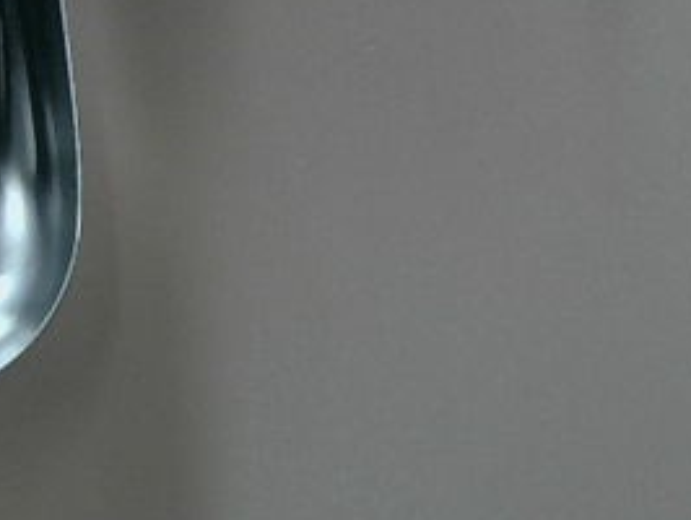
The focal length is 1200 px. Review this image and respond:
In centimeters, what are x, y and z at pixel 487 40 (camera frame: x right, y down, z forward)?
(4.3, -6.6, 35.7)

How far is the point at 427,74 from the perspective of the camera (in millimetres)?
359

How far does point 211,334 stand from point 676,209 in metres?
0.147

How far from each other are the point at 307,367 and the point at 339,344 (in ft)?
0.040

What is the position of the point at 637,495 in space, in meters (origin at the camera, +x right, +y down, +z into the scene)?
(0.090, 0.072, 0.383)

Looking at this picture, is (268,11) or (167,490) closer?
(268,11)

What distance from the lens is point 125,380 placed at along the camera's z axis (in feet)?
1.242

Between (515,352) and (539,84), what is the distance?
0.083 m

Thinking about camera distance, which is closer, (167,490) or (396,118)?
(396,118)

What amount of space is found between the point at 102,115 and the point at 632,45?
0.530 feet

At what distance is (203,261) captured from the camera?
1.218 ft

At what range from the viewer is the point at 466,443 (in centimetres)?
38.1

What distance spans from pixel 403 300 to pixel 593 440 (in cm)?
7.3

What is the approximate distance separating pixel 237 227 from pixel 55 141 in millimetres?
61

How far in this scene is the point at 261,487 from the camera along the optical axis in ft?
1.262

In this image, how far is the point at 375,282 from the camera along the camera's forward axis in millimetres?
372

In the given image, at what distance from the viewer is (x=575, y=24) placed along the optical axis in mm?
356

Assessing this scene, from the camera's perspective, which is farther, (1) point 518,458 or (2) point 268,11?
(1) point 518,458

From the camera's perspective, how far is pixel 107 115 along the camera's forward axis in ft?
1.191

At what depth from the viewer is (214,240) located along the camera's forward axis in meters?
0.370

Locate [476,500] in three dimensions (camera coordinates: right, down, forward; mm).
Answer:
(41, 74, 384)
